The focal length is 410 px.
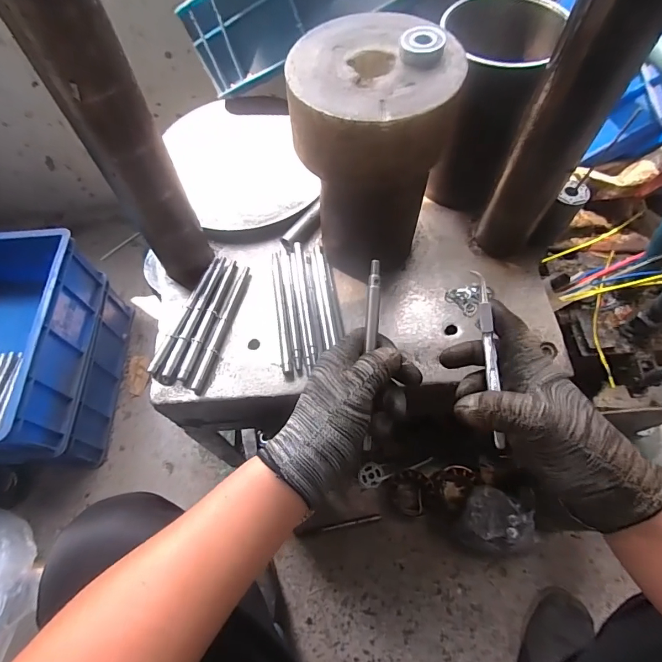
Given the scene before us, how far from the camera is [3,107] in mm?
875

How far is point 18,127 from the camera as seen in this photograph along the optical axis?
36.18 inches

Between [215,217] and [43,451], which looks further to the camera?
[43,451]

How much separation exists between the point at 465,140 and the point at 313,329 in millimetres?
294

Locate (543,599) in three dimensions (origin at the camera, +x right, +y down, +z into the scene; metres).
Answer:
(0.351, 0.449, 0.698)

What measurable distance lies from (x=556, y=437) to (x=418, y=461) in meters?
0.600

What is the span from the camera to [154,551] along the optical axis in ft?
0.948

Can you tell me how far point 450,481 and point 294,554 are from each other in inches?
12.80

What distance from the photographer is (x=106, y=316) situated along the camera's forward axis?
2.922 feet

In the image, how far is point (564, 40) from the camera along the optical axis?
12.91 inches

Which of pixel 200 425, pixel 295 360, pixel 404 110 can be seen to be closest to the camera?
pixel 404 110

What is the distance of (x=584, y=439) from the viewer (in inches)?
10.76

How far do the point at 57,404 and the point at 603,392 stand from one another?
89.1 cm

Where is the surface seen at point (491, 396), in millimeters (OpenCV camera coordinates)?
(112, 47, 295)

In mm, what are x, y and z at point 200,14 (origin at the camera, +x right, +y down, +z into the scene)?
(-176, -421, 541)

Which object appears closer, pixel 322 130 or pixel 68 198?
pixel 322 130

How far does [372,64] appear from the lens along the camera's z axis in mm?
360

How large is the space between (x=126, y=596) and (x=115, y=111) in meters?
0.363

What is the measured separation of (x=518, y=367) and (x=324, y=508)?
0.576m

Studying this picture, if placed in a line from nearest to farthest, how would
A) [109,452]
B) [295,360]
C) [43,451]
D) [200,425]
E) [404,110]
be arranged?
[404,110] → [295,360] → [200,425] → [43,451] → [109,452]

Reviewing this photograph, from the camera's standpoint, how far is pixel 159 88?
877 mm

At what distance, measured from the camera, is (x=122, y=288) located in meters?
1.039

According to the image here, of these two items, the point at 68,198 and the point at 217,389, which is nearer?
the point at 217,389
